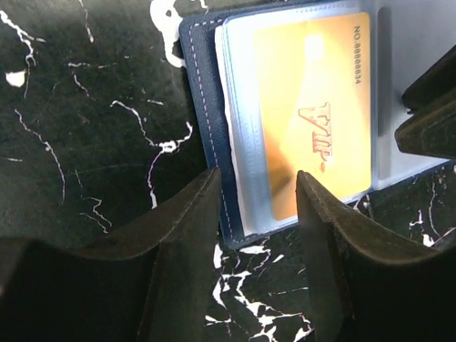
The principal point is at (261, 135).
What is the vector from the point where the gripper's fingertips close together to the gold VIP card? Camera axes: x right, y down, z forward. Unit: millimeters. (22, -48, -3)
